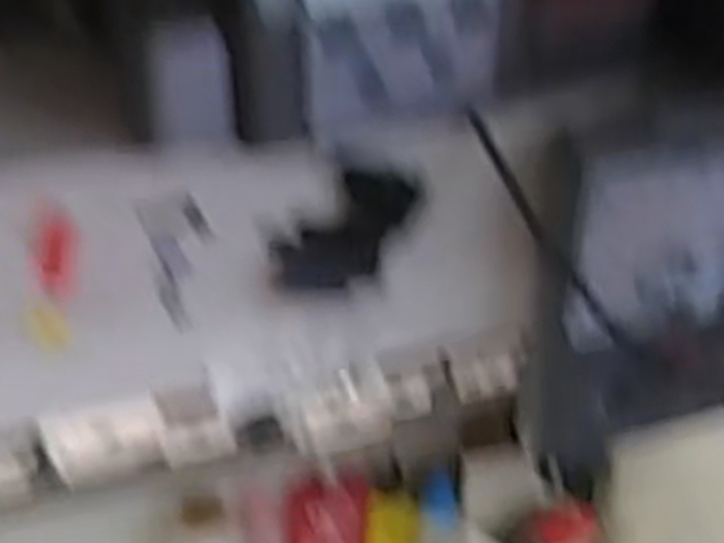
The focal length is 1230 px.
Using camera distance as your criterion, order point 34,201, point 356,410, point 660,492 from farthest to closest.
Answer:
point 660,492 > point 356,410 > point 34,201

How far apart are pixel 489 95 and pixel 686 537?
20.49 inches

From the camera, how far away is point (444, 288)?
46.1 cm

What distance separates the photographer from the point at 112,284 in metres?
0.422

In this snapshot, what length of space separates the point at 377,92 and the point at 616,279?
0.116m

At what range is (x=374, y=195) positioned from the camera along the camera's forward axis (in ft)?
1.412

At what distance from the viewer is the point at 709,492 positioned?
810 millimetres

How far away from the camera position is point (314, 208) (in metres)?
0.426

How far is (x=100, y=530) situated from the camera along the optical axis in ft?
2.970

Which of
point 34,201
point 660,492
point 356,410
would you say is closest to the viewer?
point 34,201

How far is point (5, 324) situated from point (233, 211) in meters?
0.079

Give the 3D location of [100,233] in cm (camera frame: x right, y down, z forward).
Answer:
(-8.1, -1.1, 41.1)

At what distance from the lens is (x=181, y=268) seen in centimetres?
42.7

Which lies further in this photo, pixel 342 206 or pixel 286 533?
pixel 286 533

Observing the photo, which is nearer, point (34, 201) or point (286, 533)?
point (34, 201)

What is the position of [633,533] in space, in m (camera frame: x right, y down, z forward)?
(0.205, 0.199, 0.909)

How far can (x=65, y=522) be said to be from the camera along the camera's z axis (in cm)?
89.9

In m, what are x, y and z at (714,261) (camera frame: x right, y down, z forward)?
(0.135, -0.005, 0.461)

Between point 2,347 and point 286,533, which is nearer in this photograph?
point 2,347

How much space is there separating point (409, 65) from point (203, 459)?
37.2 centimetres

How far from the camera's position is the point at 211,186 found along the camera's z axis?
413 millimetres

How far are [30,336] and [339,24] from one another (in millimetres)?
143

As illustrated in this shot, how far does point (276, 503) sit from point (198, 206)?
0.536 meters
